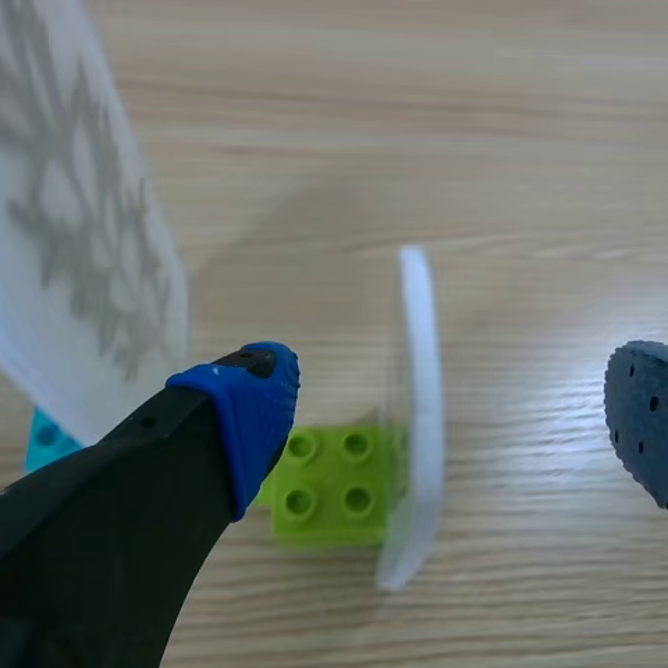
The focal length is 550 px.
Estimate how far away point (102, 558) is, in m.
0.07
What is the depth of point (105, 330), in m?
0.12
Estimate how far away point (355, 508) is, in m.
0.15
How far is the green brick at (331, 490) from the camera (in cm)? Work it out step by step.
Real size ≈ 3.3 cm
Opposite edges: (331, 426), (331, 546)
Size in the image = 546 - 426 = 120 px
Distance = focal length * real size / size in the image = 550 * 3.3 / 120 = 15.1 cm
